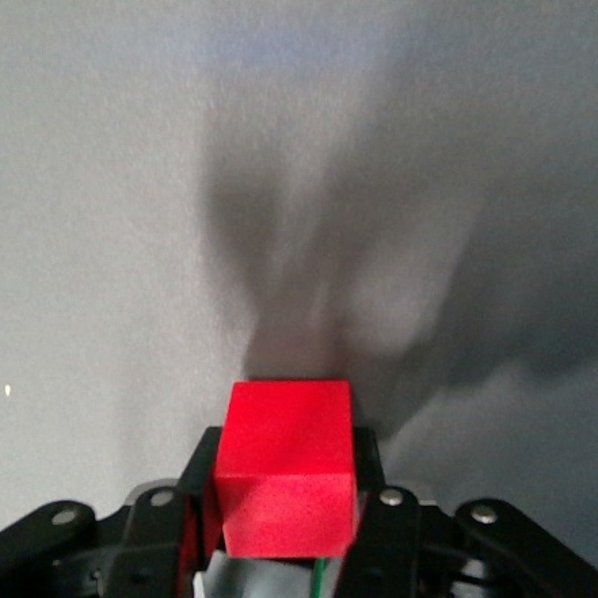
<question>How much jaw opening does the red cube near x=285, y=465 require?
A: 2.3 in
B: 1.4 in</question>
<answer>B</answer>
